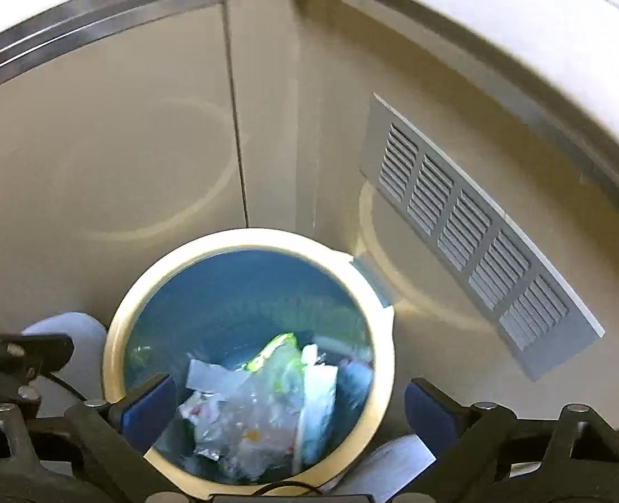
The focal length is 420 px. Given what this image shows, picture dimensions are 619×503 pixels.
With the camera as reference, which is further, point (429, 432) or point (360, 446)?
point (360, 446)

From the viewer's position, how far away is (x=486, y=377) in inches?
12.61

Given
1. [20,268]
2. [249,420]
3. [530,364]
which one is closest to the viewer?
[530,364]

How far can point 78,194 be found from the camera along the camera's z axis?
1.120ft

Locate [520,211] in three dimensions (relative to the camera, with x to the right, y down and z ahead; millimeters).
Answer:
(125, -25, 226)

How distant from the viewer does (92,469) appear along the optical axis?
0.063m

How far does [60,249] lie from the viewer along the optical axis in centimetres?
36.9

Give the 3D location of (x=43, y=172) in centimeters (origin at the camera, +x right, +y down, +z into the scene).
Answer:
(-22.4, -7.2, 30.0)

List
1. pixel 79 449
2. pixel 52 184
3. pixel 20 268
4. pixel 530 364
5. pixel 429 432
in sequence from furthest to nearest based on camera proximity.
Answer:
pixel 20 268 → pixel 52 184 → pixel 530 364 → pixel 429 432 → pixel 79 449

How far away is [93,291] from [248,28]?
0.329 m

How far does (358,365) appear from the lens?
20.09 inches

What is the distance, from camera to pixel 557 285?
0.717 feet

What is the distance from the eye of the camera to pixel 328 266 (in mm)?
445

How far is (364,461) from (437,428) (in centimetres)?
27.8

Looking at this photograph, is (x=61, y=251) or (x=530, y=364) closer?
(x=530, y=364)

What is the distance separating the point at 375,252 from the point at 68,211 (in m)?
0.301

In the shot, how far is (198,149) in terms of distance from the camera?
1.279ft

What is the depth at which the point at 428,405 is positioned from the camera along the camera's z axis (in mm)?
113

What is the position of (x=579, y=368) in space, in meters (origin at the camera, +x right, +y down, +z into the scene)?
(0.173, 0.071, 0.219)

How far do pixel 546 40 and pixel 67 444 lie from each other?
0.215 meters

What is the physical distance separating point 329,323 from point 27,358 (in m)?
0.431

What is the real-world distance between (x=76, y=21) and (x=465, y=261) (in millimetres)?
329

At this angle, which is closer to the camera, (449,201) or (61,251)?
(449,201)
